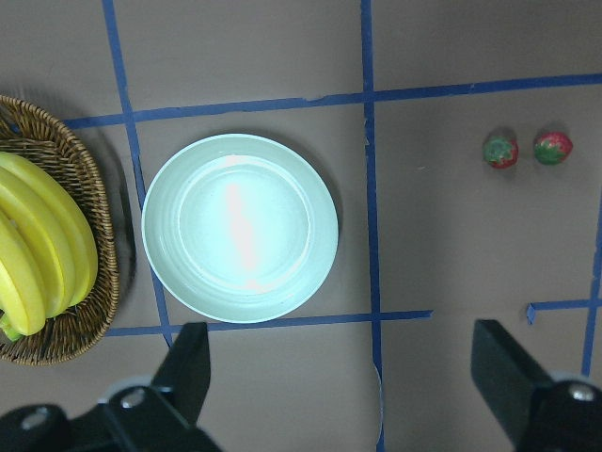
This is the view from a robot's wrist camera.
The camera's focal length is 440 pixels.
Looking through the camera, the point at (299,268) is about 46.5 cm away.
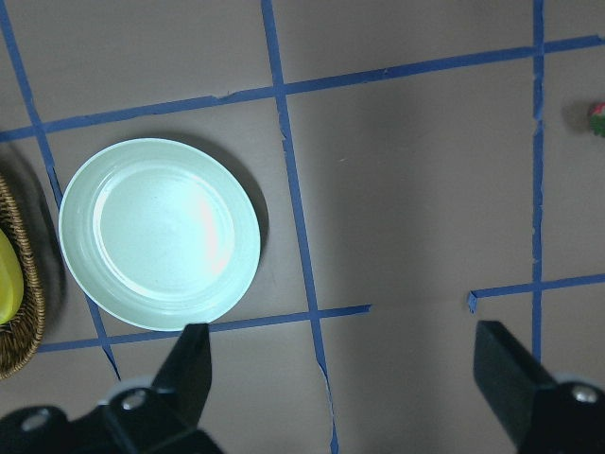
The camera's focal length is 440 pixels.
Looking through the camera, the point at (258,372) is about 50.5 cm away.
